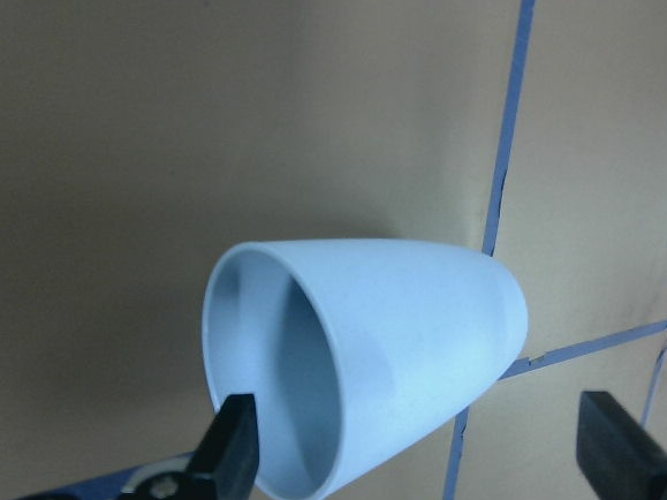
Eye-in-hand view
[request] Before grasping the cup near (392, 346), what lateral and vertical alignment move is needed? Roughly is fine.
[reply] Roughly 1 cm to the left and 2 cm up.
